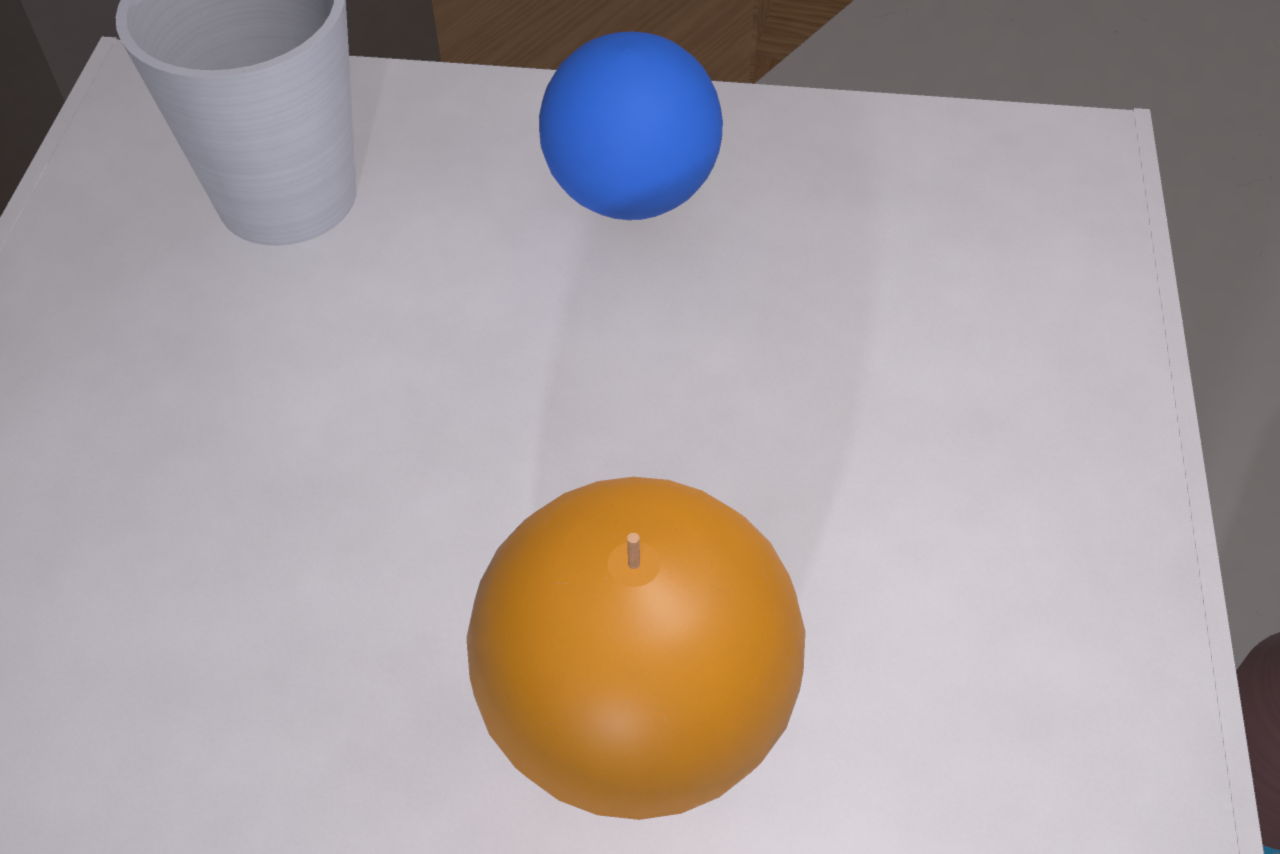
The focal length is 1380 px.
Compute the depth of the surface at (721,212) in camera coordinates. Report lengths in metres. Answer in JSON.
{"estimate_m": 0.451}
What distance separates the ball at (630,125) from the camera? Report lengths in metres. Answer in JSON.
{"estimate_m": 0.405}
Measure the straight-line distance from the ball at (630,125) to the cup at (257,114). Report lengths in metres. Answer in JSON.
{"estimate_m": 0.107}
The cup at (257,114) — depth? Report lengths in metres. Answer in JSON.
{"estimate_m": 0.393}
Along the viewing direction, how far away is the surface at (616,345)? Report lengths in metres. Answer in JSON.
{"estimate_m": 0.418}
